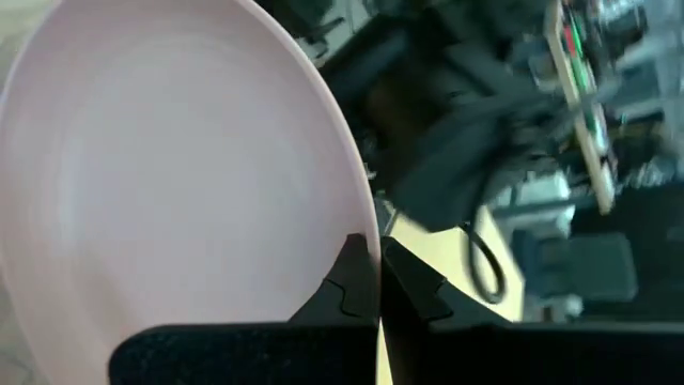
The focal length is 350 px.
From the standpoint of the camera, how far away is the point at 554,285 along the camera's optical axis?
2.670m

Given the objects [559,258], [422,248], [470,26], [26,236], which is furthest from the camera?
[559,258]

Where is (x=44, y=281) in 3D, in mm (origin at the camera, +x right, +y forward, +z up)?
(-137, 155, -39)

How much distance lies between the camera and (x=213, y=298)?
14.5cm

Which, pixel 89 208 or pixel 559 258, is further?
pixel 559 258

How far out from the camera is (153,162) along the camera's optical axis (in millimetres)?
144

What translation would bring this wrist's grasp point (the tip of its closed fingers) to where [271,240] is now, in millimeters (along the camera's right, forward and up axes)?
(-39, 23, 1)

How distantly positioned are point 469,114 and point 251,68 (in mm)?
100

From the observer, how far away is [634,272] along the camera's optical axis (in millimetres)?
2524

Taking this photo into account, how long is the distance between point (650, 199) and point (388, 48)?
13.472 feet

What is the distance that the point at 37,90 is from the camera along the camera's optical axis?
134mm

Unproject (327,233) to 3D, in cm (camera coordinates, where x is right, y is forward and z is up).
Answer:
(-0.6, 11.9, -1.3)

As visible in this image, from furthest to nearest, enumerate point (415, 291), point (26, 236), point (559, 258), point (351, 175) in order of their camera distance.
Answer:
point (559, 258) → point (26, 236) → point (351, 175) → point (415, 291)

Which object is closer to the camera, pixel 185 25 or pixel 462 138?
pixel 185 25

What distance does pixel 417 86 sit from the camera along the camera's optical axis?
174 mm

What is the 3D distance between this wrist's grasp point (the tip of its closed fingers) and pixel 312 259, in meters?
0.028

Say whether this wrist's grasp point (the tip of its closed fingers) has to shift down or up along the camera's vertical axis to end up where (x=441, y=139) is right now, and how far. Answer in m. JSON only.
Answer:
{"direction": "up", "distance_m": 0.044}

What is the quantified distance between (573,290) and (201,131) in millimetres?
3135

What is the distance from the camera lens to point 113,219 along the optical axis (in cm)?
15.5

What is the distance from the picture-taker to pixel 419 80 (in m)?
0.174

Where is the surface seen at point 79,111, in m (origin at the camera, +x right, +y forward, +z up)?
(-0.111, 0.143, 0.035)

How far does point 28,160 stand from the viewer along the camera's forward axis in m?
0.145

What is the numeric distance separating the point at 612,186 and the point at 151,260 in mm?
2929

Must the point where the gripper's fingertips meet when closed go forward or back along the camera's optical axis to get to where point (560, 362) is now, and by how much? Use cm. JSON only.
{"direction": "back", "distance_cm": 7.3}

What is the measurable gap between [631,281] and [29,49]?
3.276 meters

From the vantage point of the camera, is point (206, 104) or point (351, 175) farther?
point (206, 104)
